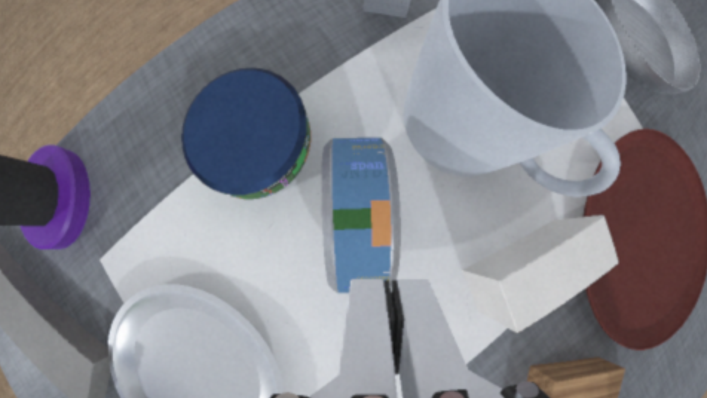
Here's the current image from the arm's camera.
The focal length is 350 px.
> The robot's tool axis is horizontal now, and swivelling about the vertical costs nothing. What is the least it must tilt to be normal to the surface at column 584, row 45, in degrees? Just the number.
0
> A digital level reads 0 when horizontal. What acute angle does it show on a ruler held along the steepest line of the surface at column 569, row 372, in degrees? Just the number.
89
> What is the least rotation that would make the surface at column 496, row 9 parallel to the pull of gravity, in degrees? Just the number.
1
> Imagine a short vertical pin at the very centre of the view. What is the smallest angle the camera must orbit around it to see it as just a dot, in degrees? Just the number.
6
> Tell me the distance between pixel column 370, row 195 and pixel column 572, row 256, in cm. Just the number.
12.7
